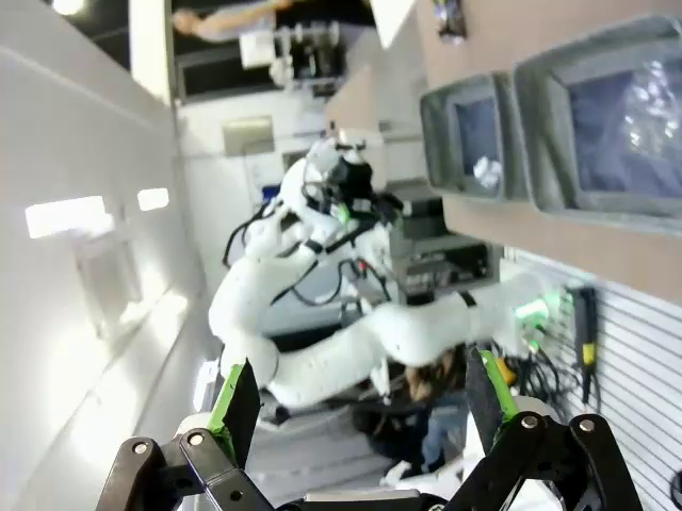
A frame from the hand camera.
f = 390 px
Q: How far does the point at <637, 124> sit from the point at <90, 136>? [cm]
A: Around 321.4 cm, point to point.
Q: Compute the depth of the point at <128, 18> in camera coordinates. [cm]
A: 400.3 cm from the camera.
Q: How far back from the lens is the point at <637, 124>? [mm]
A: Looks like 344 mm.
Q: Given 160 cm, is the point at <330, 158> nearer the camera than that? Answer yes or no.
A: yes
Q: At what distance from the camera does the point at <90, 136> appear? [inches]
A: Estimated at 97.1 in.
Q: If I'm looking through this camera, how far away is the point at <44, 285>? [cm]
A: That's 170.0 cm.
